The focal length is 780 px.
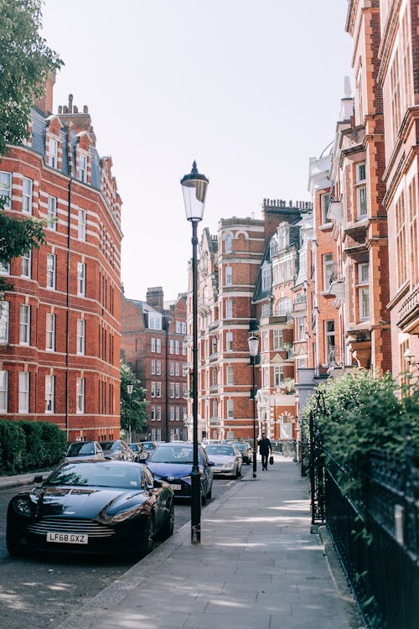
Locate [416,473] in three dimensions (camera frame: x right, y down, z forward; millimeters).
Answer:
(1006, 770, 3803)

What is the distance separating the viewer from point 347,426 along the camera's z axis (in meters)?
5.86

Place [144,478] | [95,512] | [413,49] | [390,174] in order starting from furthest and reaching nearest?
1. [390,174]
2. [413,49]
3. [144,478]
4. [95,512]

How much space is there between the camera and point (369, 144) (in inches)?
918

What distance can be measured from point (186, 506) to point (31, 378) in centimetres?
2171

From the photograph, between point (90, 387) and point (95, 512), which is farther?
point (90, 387)

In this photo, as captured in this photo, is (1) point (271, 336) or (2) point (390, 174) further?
(1) point (271, 336)

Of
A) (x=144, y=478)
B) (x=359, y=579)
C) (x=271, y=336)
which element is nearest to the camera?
(x=359, y=579)

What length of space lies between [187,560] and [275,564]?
3.79 ft

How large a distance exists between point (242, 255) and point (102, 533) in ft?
218

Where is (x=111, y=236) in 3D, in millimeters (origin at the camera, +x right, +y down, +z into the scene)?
(-7048, -5609, 56125)

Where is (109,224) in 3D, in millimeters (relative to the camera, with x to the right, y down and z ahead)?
(-7005, -6301, 54844)

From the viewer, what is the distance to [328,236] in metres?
40.5

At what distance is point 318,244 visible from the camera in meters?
40.9

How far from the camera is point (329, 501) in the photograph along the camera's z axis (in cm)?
1121

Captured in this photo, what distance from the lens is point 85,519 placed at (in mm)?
10109

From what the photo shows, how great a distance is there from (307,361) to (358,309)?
1384 inches

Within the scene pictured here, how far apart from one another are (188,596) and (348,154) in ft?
65.0

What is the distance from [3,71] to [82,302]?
2706 centimetres

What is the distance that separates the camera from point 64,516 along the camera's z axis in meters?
10.2

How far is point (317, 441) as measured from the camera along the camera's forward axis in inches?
512

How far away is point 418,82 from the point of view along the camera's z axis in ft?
47.7

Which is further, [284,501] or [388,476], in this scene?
[284,501]
